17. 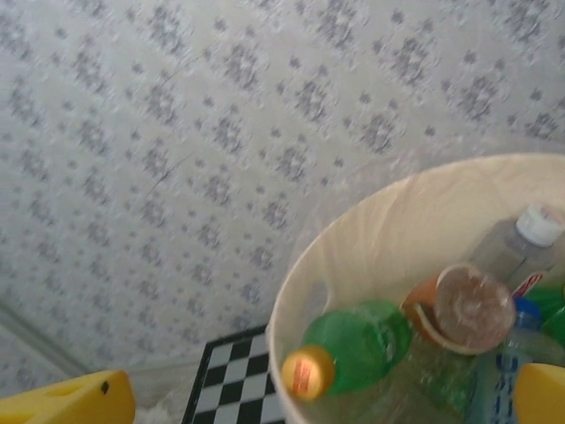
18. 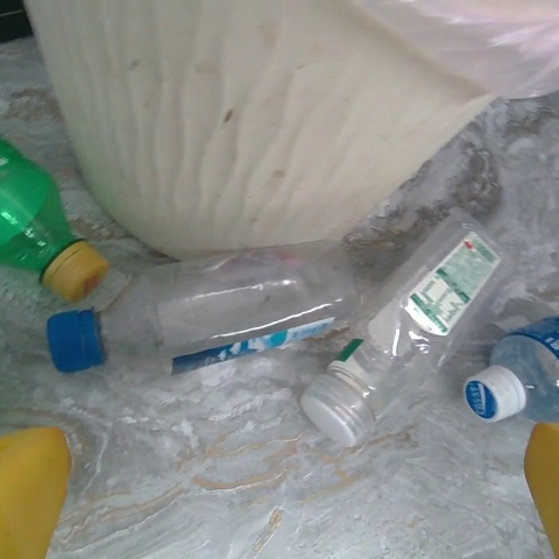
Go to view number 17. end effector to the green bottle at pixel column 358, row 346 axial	13.3 cm
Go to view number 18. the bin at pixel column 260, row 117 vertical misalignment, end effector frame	up by 5.5 cm
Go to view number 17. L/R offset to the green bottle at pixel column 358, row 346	right by 2.5 cm
